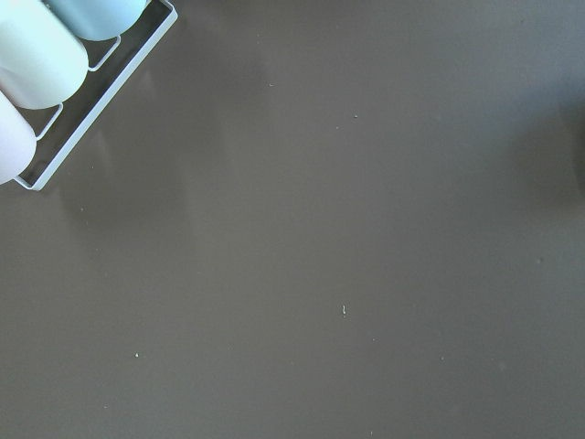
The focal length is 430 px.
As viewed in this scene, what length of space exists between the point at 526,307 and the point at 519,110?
19.8cm

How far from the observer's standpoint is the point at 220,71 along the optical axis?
42.5 cm

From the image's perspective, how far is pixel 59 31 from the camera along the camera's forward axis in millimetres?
316

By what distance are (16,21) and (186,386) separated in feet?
1.10

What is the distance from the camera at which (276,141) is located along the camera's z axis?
42.4 cm

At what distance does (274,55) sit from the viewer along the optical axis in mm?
426

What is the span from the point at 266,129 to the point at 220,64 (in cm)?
8.0

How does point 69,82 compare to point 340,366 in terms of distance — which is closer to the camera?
point 69,82

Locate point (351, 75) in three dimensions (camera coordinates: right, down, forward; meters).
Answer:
(0.059, -0.147, 0.427)

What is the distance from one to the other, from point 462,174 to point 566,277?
0.15 meters

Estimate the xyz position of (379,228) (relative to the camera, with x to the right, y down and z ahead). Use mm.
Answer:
(86, 6, 423)

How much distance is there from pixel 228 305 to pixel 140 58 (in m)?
0.26

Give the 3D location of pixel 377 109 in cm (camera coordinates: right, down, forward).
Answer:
(8.4, -11.3, 42.6)

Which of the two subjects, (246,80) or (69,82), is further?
(246,80)

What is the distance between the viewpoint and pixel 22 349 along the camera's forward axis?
416 mm

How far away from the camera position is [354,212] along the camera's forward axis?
0.42 m

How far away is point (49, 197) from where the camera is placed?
419 millimetres

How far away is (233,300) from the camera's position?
16.53 inches

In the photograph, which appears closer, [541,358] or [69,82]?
[69,82]

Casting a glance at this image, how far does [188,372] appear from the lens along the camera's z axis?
41.8cm

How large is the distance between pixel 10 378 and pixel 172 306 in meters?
0.17
